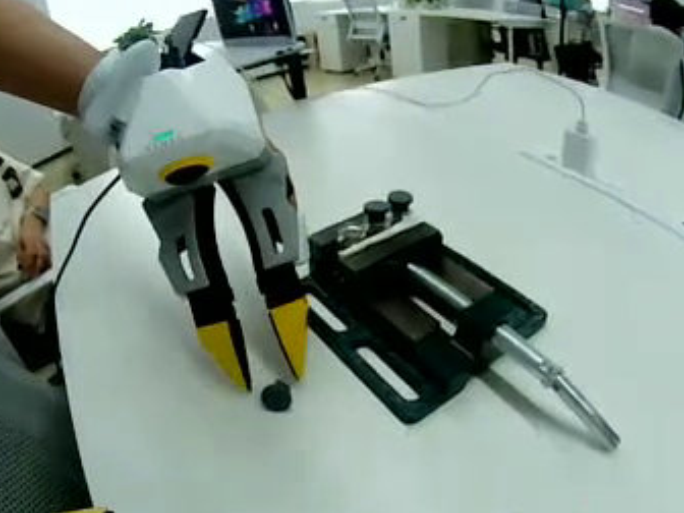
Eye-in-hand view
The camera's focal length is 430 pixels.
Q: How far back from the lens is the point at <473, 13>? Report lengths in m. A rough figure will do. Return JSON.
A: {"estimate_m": 3.23}
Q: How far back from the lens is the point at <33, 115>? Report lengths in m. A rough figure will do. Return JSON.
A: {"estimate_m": 3.23}
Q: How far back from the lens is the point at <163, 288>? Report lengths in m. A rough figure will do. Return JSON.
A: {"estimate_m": 0.36}
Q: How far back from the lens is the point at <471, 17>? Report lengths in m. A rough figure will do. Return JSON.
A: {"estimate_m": 3.03}
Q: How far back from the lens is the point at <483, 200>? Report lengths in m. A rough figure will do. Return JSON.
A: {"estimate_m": 0.44}
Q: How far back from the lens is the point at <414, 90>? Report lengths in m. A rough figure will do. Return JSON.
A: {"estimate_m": 0.84}
